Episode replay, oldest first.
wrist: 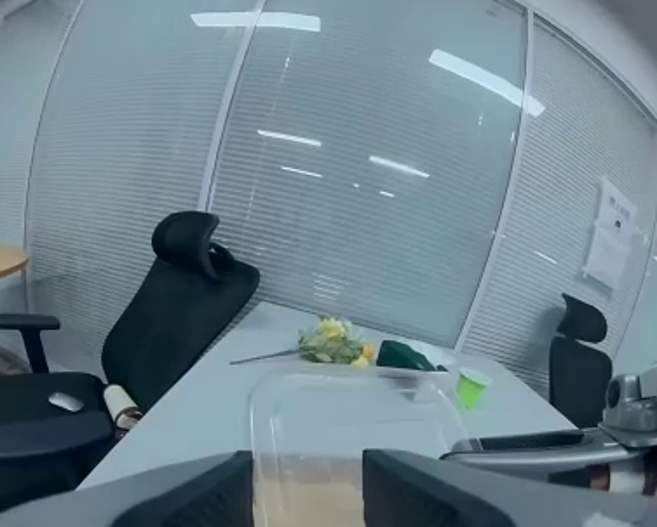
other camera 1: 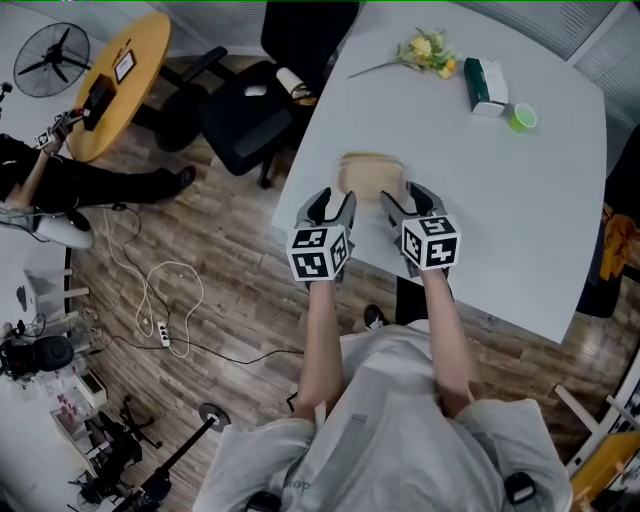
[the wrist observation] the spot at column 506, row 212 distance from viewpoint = 94.5cm.
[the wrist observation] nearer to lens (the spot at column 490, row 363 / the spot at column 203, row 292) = The spot at column 203, row 292.
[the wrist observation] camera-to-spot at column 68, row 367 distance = 92.1cm.
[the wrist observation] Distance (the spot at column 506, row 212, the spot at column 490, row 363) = 58.7cm.
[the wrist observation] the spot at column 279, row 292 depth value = 93.6cm.
